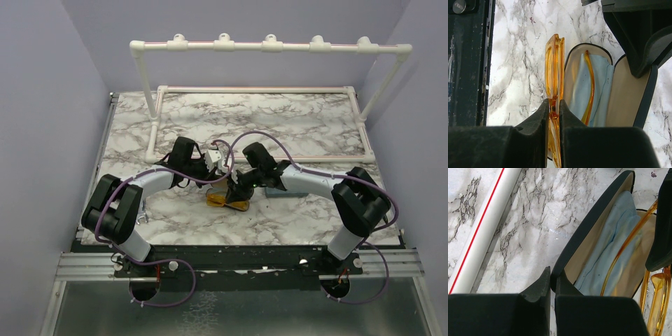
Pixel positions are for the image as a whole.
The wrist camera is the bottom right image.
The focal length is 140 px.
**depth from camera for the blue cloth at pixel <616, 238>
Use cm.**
About 17.2 centimetres

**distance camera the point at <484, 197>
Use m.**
About 0.191 metres

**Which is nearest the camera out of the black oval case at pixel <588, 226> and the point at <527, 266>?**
The black oval case at pixel <588, 226>

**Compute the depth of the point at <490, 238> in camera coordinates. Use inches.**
About 6.8 inches

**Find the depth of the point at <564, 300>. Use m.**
About 0.033 metres

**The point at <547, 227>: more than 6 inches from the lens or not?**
Yes

